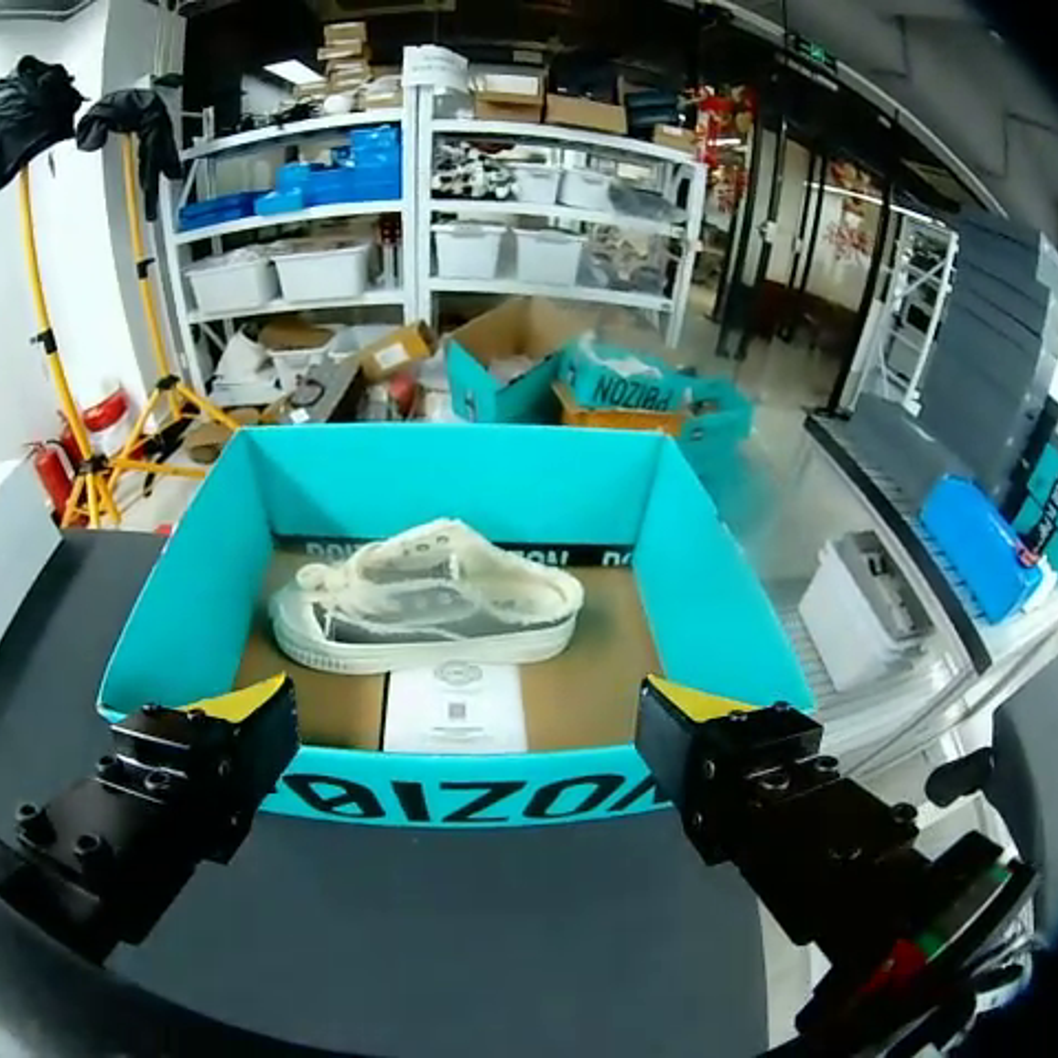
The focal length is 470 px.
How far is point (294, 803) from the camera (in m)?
0.245
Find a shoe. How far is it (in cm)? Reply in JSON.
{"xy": [428, 596], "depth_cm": 32.5}
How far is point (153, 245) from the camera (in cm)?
143.9
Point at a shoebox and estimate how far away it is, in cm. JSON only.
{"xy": [609, 505], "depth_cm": 43.6}
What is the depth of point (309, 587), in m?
0.359
